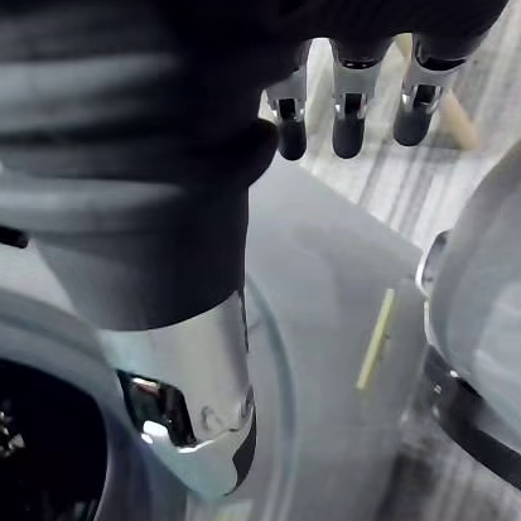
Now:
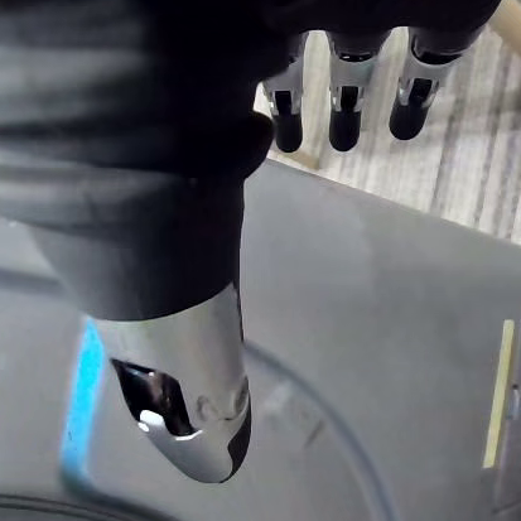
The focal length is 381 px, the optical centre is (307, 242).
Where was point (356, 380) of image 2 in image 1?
[289, 308]
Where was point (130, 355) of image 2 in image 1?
on the gripper
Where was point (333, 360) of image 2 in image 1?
[278, 290]
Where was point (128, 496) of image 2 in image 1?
hidden
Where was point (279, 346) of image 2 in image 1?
[248, 271]
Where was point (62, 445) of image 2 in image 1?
hidden
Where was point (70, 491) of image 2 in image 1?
hidden
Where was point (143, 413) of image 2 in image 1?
on the gripper
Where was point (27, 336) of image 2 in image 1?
hidden
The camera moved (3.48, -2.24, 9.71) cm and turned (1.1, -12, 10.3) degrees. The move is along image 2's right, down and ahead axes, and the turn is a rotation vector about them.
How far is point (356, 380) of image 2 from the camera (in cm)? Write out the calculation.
Match in image 1: (289, 308)
Lens distortion: small
Without the rotation = (289, 308) rotated by (-1.1, 12, -10.3) degrees = (382, 312)
Disparity in y = 312 − 380 = -68 px
Pixels from centre = 312 − 242 = 70 px
Depth = (focal length × move down − pixels from centre × move ahead) ÷ disparity = (381 × (-2.24) − 70 × 9.71) ÷ (-68) = (-853.44 − 679.7) ÷ (-68) = -1533.14 ÷ (-68) = 22.5 cm
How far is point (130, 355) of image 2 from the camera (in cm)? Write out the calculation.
Match in image 1: it moves with the camera, so can't triangulate
Depth ≈ 7.0 cm
